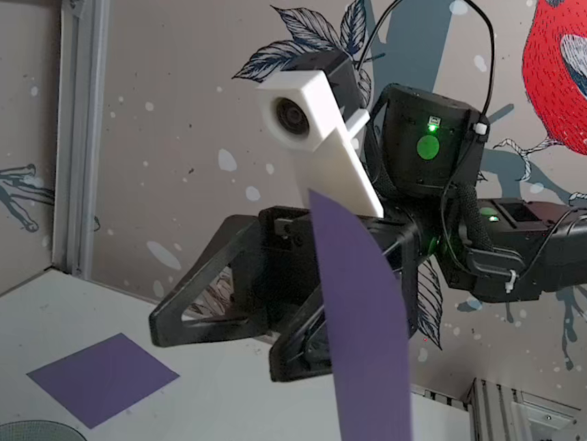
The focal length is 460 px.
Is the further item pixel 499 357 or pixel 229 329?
pixel 499 357

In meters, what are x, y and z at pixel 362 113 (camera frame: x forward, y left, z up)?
(0.248, -0.038, 0.054)

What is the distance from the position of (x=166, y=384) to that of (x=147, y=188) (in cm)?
31.6

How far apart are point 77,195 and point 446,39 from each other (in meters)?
0.635

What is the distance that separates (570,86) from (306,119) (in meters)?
0.544

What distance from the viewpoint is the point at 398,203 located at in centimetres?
31.8

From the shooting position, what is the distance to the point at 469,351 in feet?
2.531

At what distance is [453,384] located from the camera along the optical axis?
799mm

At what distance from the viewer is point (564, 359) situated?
721 mm

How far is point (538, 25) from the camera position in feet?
1.915

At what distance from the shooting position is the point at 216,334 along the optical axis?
0.252 metres

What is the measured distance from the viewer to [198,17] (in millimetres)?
736

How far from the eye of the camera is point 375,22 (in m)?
0.655

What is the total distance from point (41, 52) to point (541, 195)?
2.494ft

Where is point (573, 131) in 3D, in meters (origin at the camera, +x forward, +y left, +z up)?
(0.607, -0.413, 0.127)

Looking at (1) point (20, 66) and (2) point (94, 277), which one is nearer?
(1) point (20, 66)

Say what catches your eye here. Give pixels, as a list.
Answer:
- paper [366, 341]

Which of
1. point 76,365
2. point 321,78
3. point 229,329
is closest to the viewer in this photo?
point 321,78
